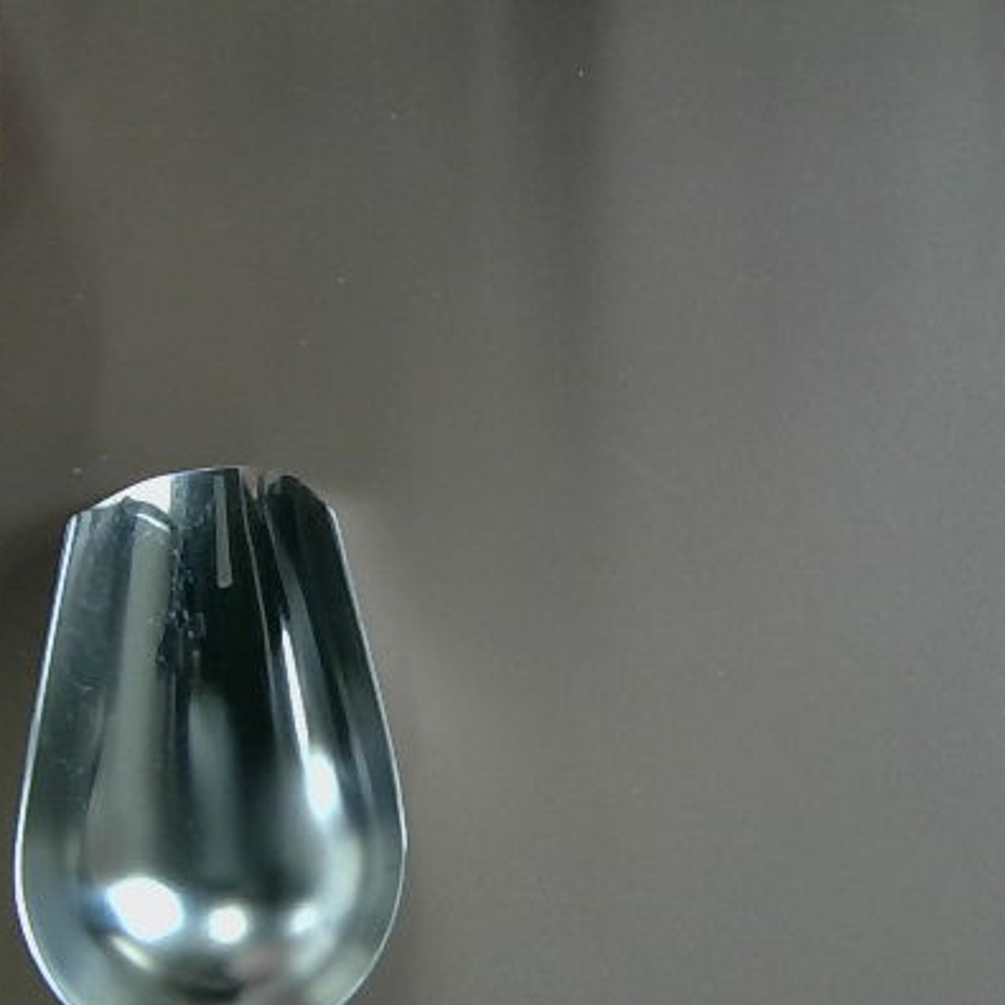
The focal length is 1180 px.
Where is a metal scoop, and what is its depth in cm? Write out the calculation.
Pixel: (207, 863)
Edge pixels: (23, 795), (403, 849)
Apparent span = sqrt((403 - 23)^2 + (849 - 795)^2) = 384 px
Real span: about 9.6 cm
Depth = focal length * real span / apparent span = 1180 * 9.6 / 384 = 29.5 cm
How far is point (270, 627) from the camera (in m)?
0.30
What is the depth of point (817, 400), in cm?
31.5
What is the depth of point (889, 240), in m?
0.31
